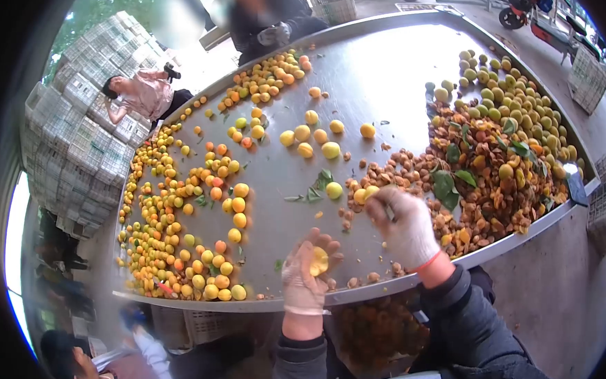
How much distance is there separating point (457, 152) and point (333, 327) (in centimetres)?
59.1

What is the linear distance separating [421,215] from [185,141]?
1032 mm

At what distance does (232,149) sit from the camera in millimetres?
737

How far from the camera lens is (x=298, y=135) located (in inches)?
23.13

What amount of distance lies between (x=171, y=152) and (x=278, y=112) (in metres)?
0.630

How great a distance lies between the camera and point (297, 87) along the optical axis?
74.9 centimetres

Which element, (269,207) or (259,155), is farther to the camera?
(259,155)

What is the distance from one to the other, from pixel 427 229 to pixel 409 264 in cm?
5.4

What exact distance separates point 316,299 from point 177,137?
1066mm

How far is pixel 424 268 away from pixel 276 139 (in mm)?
566

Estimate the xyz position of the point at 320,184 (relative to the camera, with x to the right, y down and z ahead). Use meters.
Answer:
(0.044, -0.011, 0.524)

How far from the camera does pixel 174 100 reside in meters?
1.312

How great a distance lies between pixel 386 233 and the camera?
0.845ft

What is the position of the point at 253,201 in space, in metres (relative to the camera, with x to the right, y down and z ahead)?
(-0.141, 0.032, 0.592)

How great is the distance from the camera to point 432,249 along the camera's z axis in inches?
9.29

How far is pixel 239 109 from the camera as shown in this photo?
0.832 m

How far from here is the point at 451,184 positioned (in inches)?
15.19

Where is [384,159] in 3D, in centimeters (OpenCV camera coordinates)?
(19.6, -7.4, 48.7)

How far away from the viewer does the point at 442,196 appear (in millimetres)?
388
